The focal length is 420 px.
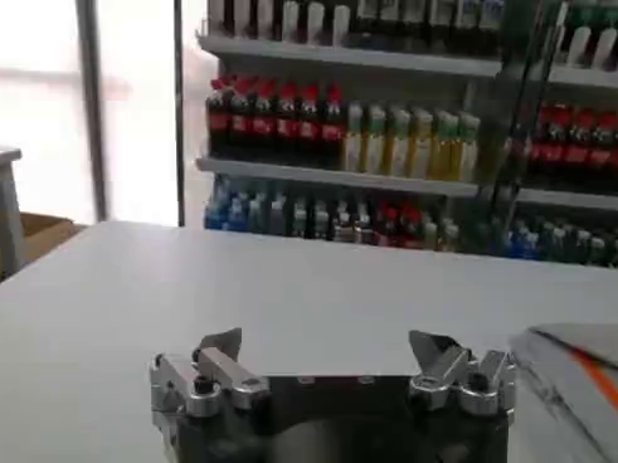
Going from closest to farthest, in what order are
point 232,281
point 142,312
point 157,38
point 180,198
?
point 142,312 < point 232,281 < point 180,198 < point 157,38

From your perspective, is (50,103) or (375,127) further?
(50,103)

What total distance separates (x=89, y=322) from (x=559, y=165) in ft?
4.618

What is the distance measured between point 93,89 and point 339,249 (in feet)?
5.852

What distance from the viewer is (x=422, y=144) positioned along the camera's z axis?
129.0 centimetres

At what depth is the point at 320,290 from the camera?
462mm

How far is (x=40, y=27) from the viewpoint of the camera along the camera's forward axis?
182.3 centimetres

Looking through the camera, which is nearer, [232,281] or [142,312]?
[142,312]

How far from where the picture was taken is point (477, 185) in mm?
1306

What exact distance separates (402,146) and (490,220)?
34.9cm

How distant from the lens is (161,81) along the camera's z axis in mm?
1874

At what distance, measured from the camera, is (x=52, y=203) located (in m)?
2.123

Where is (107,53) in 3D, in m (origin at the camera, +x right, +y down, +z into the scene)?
(-0.900, -0.795, 1.840)

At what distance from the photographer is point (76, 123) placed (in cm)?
196.7

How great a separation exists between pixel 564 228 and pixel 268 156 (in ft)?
3.340

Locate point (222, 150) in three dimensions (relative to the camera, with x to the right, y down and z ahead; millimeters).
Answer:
(-281, -263, 1346)

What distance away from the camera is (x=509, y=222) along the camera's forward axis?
1.223 m

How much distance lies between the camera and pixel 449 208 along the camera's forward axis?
1.512m

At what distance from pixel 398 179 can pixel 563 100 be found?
765mm

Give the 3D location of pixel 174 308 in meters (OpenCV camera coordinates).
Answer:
(-0.131, 0.075, 0.401)

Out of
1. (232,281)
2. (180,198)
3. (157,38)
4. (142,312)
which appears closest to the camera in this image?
(142,312)

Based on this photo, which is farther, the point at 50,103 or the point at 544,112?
the point at 50,103

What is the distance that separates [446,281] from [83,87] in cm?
194.5
